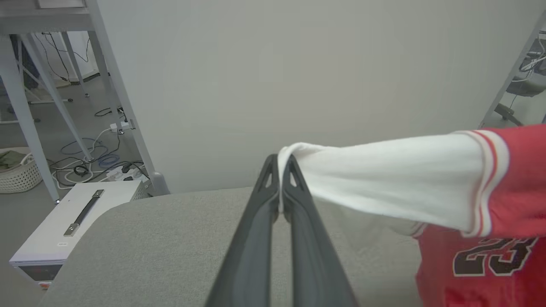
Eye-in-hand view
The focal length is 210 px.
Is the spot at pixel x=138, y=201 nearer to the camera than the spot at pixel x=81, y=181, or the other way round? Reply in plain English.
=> The spot at pixel x=138, y=201 is the nearer one.
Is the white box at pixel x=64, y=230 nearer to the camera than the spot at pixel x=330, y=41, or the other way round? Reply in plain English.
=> The spot at pixel x=330, y=41 is the nearer one.
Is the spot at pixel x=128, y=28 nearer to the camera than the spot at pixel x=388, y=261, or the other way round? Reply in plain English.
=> The spot at pixel x=388, y=261 is the nearer one.
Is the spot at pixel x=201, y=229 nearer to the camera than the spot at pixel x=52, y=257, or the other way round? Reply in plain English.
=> The spot at pixel x=201, y=229 is the nearer one.
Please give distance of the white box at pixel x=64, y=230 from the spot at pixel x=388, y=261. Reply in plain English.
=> About 919 millimeters apart.
